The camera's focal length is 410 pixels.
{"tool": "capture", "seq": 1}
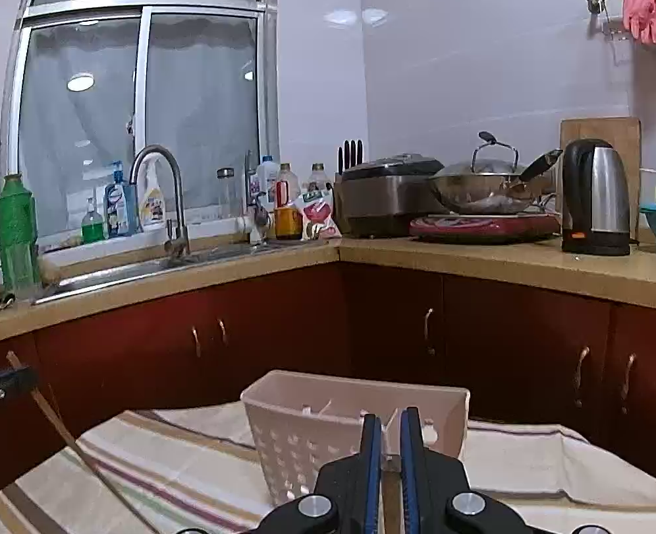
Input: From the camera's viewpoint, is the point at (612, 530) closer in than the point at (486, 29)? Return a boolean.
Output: true
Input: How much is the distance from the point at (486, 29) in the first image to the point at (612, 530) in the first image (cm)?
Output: 146.5 cm
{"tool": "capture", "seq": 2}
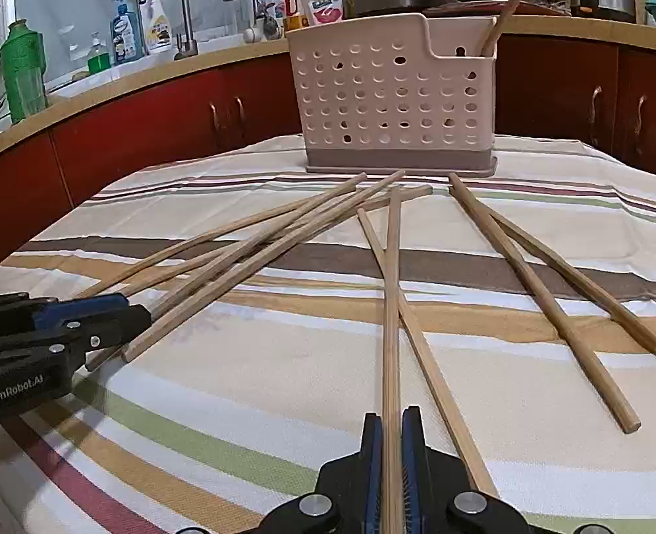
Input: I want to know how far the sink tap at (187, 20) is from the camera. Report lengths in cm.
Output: 110.5 cm
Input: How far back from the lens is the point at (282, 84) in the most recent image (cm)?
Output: 93.3 cm
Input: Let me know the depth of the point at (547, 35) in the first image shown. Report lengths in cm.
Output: 98.7 cm
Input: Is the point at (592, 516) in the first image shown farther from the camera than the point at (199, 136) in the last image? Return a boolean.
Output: false
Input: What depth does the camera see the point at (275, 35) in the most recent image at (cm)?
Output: 127.5 cm
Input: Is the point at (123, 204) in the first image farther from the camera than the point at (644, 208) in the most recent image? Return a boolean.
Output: true
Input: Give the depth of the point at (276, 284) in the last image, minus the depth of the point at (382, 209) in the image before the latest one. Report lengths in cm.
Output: -89.9 cm
